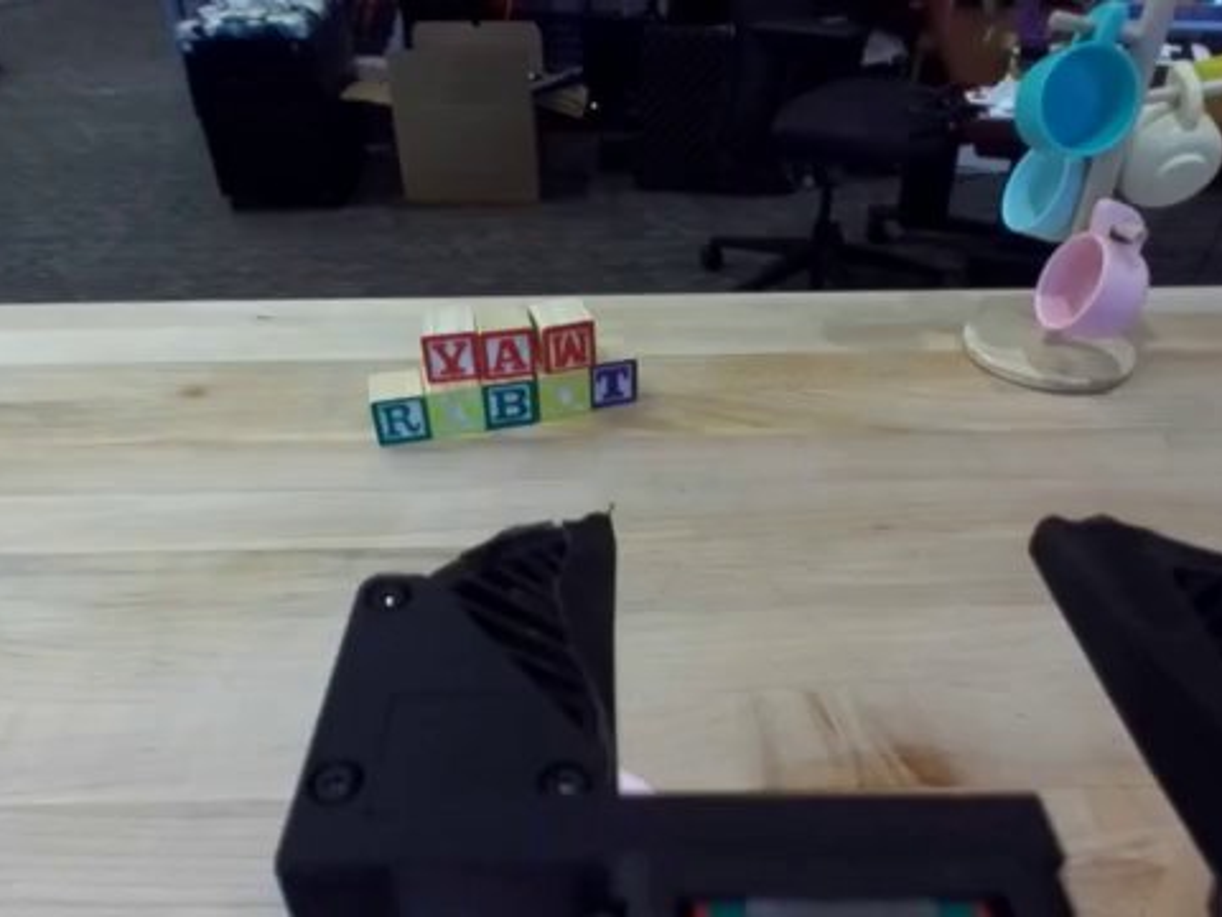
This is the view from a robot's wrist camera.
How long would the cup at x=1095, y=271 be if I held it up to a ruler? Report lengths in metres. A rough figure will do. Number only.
0.07

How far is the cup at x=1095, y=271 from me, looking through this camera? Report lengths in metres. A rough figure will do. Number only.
0.51

